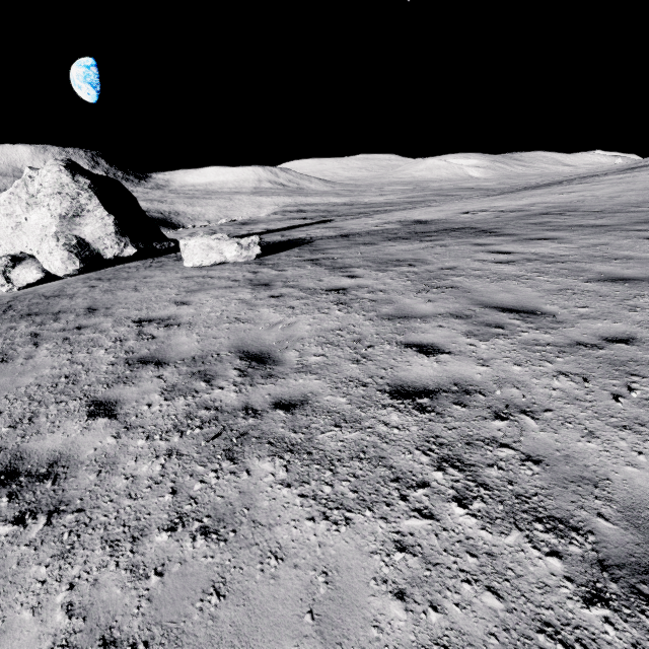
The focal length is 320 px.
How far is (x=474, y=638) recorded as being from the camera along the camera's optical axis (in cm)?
162

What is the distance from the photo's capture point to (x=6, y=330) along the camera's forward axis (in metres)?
7.21

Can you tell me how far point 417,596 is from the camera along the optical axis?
71.3 inches

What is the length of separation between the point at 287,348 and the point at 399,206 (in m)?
63.3

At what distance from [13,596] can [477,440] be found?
3.43 metres

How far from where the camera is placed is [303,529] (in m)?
2.23

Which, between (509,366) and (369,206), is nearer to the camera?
(509,366)

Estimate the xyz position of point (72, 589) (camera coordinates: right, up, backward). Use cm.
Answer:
(-158, -167, -204)

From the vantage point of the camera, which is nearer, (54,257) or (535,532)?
(535,532)

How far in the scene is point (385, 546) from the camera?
81.8 inches

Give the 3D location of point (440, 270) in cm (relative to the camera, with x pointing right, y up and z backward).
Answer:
(277, 129, -773)

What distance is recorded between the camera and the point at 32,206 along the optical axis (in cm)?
1564

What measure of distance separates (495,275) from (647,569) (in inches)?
233

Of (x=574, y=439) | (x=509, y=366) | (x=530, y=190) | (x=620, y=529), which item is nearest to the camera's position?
(x=620, y=529)

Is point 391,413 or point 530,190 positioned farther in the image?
point 530,190

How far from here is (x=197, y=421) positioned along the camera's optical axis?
347cm

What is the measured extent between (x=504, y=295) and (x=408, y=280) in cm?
206

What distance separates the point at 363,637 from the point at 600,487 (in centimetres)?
191

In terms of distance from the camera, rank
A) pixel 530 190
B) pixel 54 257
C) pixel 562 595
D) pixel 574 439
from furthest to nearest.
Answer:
1. pixel 530 190
2. pixel 54 257
3. pixel 574 439
4. pixel 562 595

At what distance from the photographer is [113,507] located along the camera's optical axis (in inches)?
101

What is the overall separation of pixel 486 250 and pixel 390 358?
642 centimetres

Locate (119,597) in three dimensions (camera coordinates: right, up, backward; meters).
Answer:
(-1.25, -1.66, -1.97)

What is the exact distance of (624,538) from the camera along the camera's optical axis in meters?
1.97
